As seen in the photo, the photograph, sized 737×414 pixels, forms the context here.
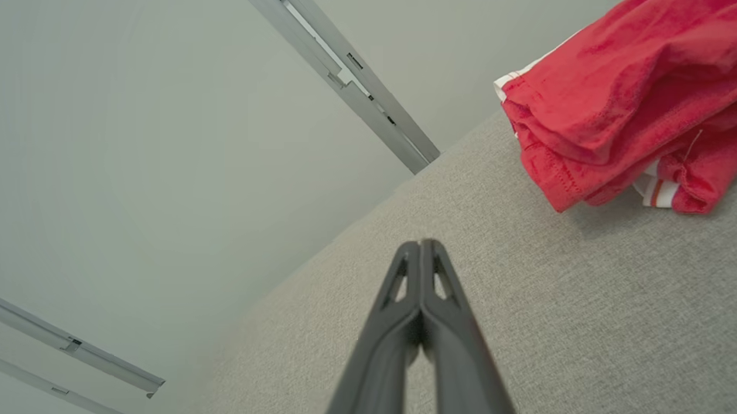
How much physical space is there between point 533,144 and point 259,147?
2.123 ft

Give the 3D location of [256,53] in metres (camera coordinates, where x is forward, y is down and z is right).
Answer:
(0.705, -0.269, -0.194)

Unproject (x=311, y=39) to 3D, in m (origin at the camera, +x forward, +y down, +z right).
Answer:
(0.691, -0.291, -0.097)

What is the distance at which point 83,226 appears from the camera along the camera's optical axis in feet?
2.923

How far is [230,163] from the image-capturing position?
808mm

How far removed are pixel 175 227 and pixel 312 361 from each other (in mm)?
661

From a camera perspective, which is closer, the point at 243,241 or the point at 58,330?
the point at 243,241

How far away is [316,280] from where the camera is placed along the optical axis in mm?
464

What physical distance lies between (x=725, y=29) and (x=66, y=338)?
1395 mm

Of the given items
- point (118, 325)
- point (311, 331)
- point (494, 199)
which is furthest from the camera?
point (118, 325)

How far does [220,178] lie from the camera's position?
824 millimetres

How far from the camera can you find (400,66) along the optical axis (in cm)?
70.9

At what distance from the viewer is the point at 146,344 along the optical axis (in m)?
1.072

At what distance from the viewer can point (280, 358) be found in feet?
1.287

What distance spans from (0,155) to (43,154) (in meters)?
0.091

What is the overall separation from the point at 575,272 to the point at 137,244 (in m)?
0.950

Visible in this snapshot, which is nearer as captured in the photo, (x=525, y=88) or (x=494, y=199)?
(x=525, y=88)

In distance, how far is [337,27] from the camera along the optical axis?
2.244ft

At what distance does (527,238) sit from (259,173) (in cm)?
65.7

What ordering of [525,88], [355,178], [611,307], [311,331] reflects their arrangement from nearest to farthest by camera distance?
[611,307], [525,88], [311,331], [355,178]

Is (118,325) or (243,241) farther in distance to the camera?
(118,325)

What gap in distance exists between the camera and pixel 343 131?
30.26 inches

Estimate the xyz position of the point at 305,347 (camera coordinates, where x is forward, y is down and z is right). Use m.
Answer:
(0.371, 0.136, -0.060)
